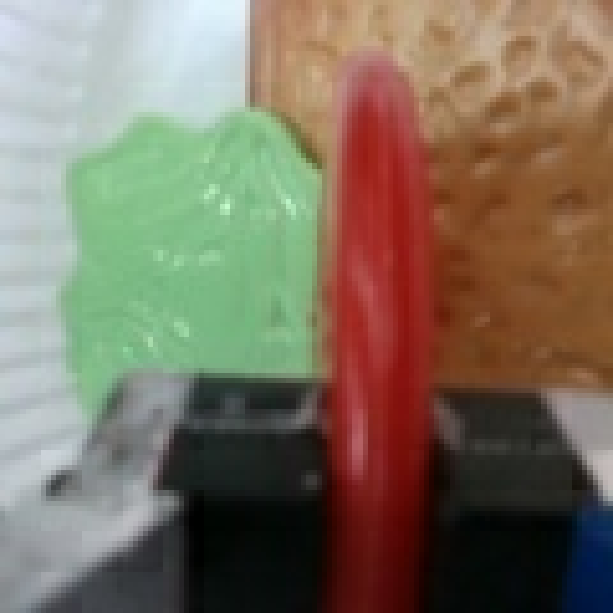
pixel [196, 324] depth (from camera):
12.8 cm.
larger camera distance pixel [74, 406] or pixel [186, 181]:
Pixel [74, 406].
lens-to-pixel [120, 38] distance:
14.4 cm.
